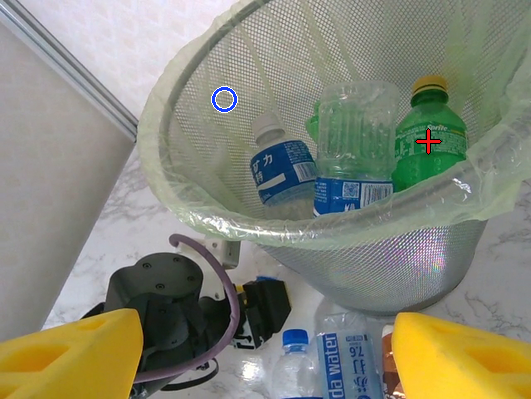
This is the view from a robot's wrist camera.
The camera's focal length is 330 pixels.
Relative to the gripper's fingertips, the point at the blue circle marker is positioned 4 centimetres to the left, 3 centimetres up and 26 centimetres forward.
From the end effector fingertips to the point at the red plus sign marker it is 23 centimetres.
